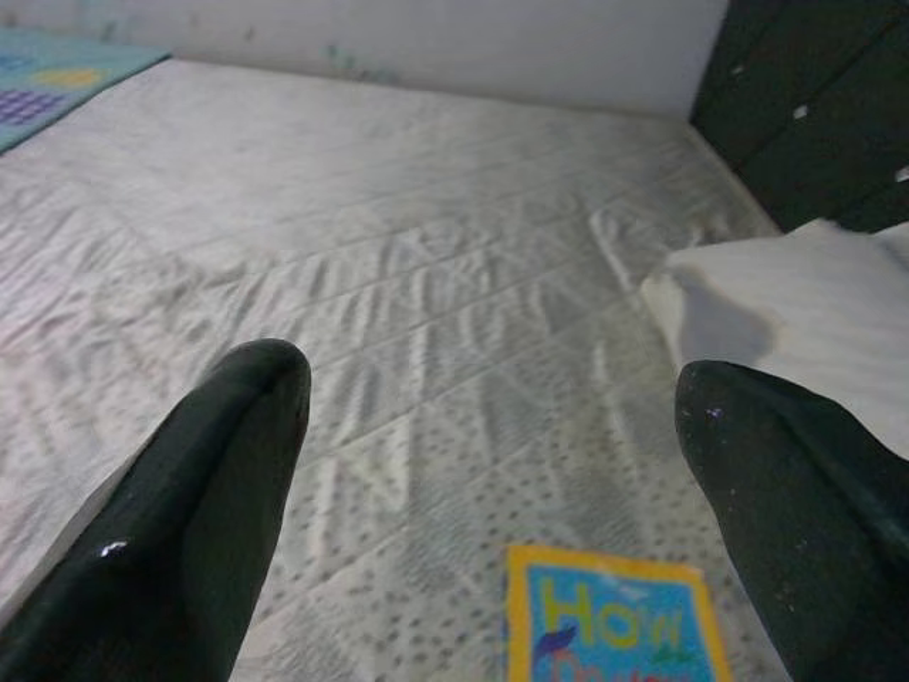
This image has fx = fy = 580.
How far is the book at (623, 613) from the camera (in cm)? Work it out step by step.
True span ≈ 16.0 cm
Edge pixels: (507, 613), (713, 613)
Apparent span = 713 - 507 = 206 px
Distance = focal length * true span / apparent span = 580 * 16.0 / 206 = 45.0 cm
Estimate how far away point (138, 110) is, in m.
1.05
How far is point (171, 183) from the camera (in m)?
0.85
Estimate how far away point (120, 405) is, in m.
0.53
